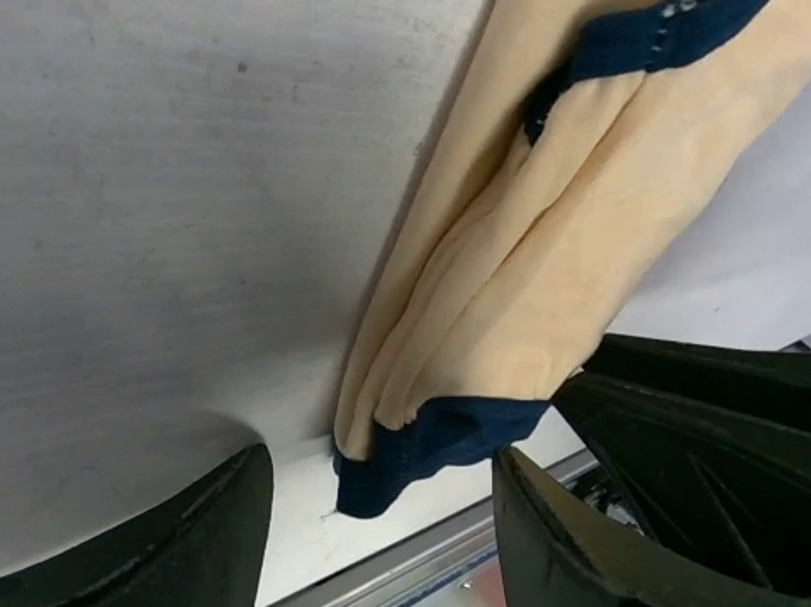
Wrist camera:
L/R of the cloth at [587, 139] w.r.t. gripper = Right.
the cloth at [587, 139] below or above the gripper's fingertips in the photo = Above.
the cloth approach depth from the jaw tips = 1.7 centimeters.
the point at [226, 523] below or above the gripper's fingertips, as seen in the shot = Below.
